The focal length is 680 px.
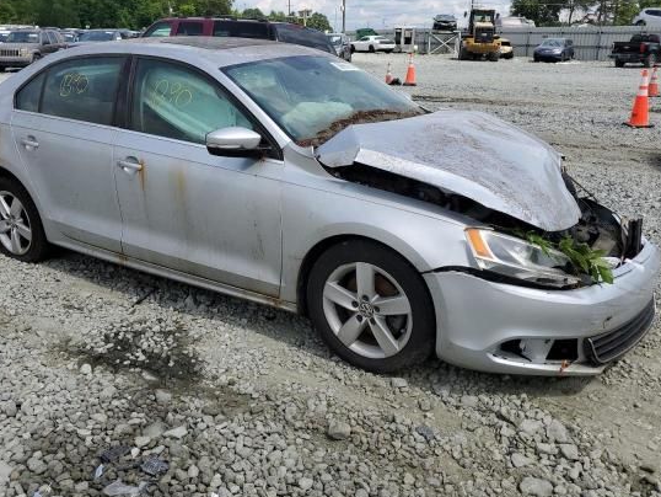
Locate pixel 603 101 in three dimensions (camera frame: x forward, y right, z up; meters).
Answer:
(15.53, 6.19, 3.33)

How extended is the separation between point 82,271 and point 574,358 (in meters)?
3.36

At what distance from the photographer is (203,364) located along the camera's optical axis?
3.60 meters

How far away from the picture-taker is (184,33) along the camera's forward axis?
12692 mm

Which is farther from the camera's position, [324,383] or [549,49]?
[549,49]

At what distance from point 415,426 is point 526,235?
1018 mm

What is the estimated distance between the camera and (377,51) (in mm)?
50684

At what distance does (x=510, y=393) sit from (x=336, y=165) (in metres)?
1.41

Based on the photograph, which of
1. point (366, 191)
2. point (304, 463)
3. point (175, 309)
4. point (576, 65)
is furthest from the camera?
point (576, 65)

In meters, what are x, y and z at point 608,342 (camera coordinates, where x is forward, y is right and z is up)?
(3.28, 1.32, -0.44)

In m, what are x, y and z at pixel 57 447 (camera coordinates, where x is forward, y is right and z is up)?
(2.88, -1.17, -0.85)

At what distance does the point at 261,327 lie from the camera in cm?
403

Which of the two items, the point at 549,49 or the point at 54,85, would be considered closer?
the point at 54,85

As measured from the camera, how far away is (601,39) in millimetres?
42333

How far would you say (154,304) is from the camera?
4.32 metres

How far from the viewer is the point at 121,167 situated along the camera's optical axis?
4.10m

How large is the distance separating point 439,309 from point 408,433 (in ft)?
1.90

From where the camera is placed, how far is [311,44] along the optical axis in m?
13.1

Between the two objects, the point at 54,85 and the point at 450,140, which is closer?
the point at 450,140

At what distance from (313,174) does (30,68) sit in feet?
8.63

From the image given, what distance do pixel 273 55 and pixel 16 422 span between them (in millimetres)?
2588

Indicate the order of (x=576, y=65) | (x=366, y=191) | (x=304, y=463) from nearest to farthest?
(x=304, y=463), (x=366, y=191), (x=576, y=65)

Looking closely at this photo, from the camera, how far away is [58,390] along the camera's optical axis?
3.30 meters
